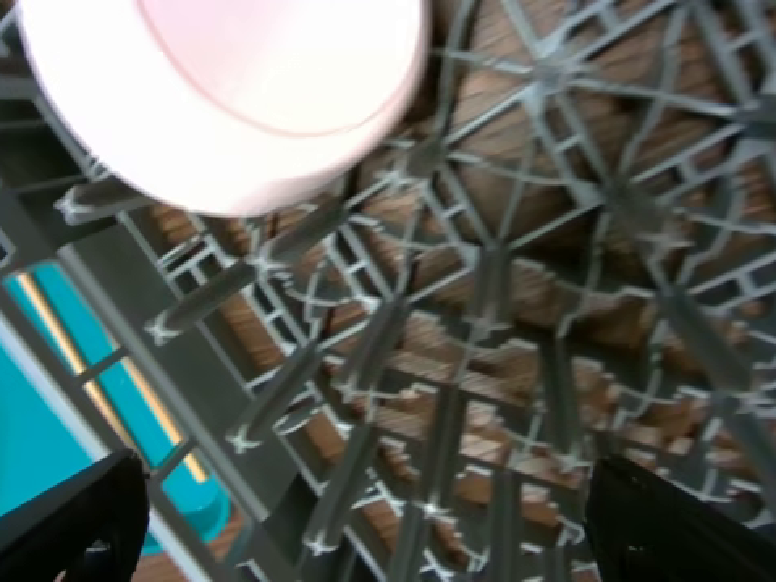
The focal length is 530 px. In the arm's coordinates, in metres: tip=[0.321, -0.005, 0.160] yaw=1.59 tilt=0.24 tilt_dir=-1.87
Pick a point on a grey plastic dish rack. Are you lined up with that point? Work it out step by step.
Grey plastic dish rack: pixel (716, 282)
Where the gripper would land: (448, 250)
Offset right in the image ~ 0.108 m
Offset up in the image ~ -0.003 m
Image right, in the arm's axes = (cos(yaw), sin(yaw)) = (cos(1.59), sin(1.59)) = (-0.019, 1.000)
Image up, in the arm's axes = (-sin(yaw), cos(yaw)) = (-1.000, -0.019)
Move = offset right * image right + offset up * image up = 0.108 * (-0.019, 1.000) + (-0.003) * (-1.000, -0.019) = (0.001, 0.108) m
New position = tip + move = (0.321, -0.005) + (0.001, 0.108) = (0.322, 0.103) m
Distance to move = sqrt(0.001**2 + 0.108**2) = 0.108 m
Lined up (within 0.02 m)? 0.108 >= 0.02, so no
